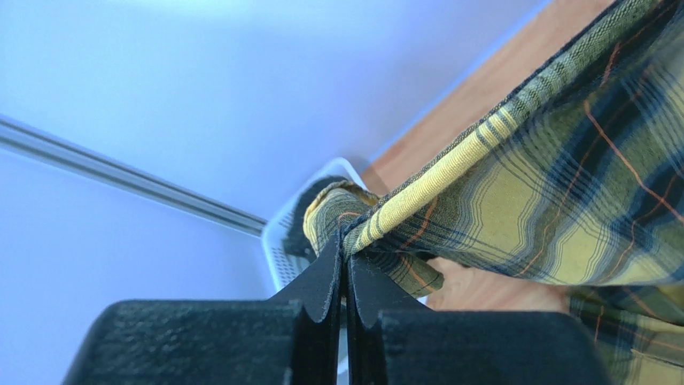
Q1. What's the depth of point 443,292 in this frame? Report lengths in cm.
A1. 59.3

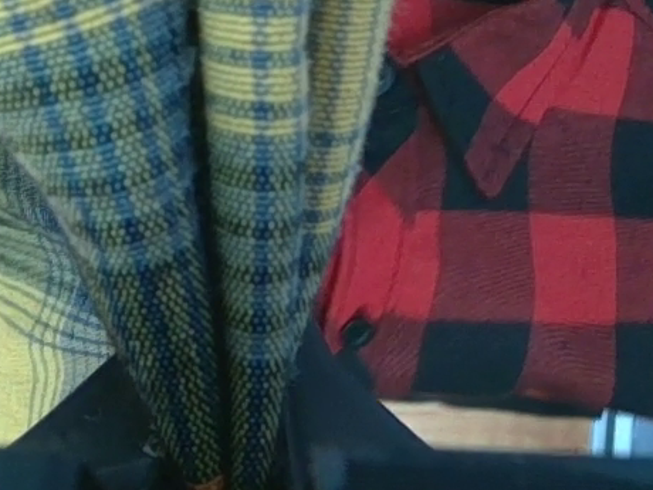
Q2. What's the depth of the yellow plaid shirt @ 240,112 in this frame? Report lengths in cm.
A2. 7.3

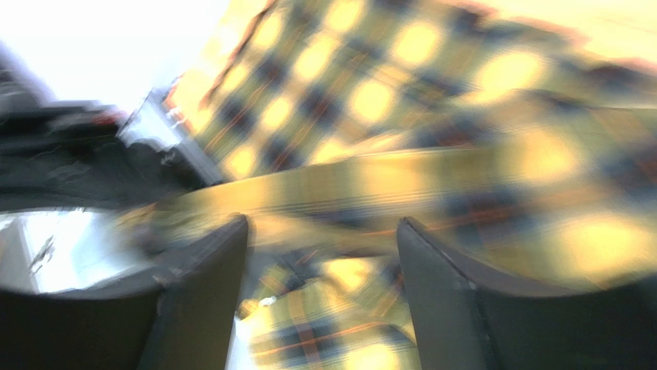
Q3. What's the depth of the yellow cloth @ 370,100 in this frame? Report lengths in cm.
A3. 47.2

